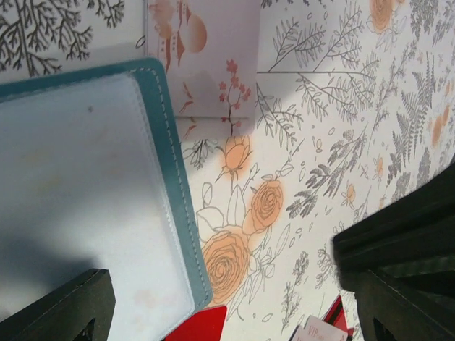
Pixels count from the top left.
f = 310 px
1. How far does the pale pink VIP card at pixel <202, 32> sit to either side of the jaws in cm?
1.3cm to the left
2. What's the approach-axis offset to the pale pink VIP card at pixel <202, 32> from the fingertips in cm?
roughly 5.4cm
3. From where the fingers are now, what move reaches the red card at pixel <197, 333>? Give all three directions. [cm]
1.7cm to the left / 5.7cm down / 2.8cm forward
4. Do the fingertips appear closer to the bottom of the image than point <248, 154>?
yes
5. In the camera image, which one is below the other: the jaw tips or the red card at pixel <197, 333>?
the red card at pixel <197, 333>
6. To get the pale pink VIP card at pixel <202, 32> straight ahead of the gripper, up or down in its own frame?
up
